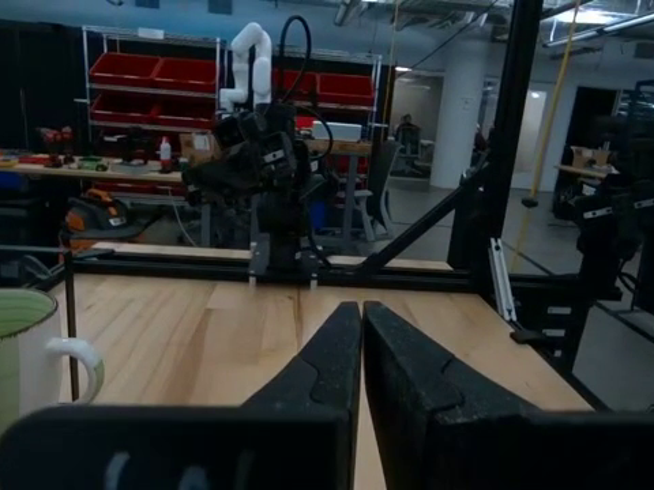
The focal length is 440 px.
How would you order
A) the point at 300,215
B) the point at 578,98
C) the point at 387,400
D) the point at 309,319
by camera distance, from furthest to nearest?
the point at 578,98 > the point at 300,215 > the point at 309,319 > the point at 387,400

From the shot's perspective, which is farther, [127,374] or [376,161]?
[376,161]

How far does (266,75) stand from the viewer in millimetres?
2304

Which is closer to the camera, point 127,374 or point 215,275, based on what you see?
point 127,374

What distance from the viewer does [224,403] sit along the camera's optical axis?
45.3 cm

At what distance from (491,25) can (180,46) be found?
3145 mm

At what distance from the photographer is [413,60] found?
4.585 metres

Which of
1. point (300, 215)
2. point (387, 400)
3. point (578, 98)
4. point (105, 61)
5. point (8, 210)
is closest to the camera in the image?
point (387, 400)

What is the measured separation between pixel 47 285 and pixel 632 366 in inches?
112.00

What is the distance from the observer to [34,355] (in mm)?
278

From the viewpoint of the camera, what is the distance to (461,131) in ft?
15.368

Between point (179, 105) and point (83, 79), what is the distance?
2.583 ft

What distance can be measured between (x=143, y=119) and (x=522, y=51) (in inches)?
134.61

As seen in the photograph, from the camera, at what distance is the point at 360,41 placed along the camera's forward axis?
15.008ft

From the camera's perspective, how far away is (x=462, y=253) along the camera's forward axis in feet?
2.772

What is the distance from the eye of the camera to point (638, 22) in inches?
168.62

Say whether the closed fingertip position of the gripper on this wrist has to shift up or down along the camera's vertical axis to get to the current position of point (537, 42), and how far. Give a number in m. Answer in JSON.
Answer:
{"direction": "up", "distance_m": 0.342}

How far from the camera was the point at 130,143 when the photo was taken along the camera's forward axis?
303.4 centimetres

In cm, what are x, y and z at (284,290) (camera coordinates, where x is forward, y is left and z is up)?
(76.4, 7.4, -7.9)

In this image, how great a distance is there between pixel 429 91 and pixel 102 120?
10.279ft

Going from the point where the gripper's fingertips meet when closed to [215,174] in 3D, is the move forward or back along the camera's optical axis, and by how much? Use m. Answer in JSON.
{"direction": "forward", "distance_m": 0.472}

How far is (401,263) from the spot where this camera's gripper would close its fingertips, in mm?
768

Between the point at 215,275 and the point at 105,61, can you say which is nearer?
the point at 215,275

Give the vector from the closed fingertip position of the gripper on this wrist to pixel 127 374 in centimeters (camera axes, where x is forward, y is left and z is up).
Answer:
(37.8, 23.3, -12.5)

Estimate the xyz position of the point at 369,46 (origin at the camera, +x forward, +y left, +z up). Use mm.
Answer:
(4587, -445, 2055)

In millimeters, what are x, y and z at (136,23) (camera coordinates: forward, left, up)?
(4073, 1758, 2046)
